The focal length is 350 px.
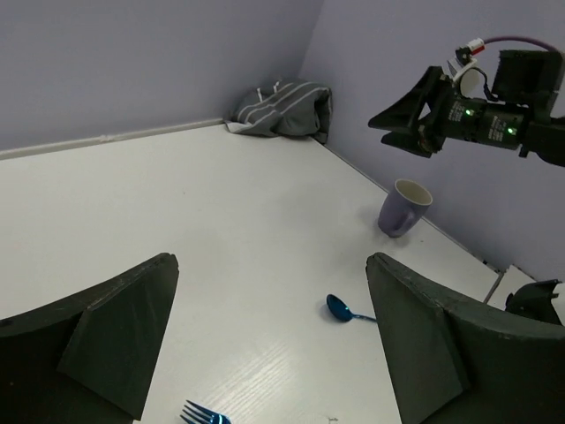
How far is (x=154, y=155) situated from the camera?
67.8 cm

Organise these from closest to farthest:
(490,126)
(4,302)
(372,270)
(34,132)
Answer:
1. (372,270)
2. (4,302)
3. (490,126)
4. (34,132)

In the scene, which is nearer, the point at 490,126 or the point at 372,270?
the point at 372,270

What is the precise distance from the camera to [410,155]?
85.1cm

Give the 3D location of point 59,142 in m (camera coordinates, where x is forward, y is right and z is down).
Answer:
(0.634, -0.418, -0.138)

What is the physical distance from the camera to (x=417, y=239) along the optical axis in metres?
0.737

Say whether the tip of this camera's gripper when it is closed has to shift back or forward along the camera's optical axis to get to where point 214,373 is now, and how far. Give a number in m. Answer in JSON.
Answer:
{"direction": "forward", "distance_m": 0.258}

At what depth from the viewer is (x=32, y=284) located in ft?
1.370

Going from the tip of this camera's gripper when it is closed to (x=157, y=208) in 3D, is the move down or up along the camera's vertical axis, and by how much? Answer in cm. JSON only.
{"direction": "up", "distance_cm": 3.1}

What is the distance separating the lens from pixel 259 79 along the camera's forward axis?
35.31 inches

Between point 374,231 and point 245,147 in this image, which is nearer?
point 374,231

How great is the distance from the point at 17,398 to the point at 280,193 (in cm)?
65.5

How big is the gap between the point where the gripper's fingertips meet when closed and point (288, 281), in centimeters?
40.6

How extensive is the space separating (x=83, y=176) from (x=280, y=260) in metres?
0.362

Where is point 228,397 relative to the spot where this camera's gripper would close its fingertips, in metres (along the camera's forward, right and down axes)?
(0.243, -0.059, 0.190)

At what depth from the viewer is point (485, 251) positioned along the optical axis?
80.0cm

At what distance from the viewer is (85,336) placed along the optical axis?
8.1cm

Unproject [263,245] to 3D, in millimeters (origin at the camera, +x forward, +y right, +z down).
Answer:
(588, -37, 48)

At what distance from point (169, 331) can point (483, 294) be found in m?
0.584

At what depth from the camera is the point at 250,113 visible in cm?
85.2

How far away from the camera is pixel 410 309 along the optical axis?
0.319 ft

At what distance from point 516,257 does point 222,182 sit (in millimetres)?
662

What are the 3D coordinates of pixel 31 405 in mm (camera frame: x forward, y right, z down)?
(67, -50, 37)

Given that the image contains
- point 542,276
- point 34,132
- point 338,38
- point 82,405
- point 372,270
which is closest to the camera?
point 82,405

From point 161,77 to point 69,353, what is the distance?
728mm

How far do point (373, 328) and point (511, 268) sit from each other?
1.423ft

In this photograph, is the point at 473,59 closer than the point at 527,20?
Yes
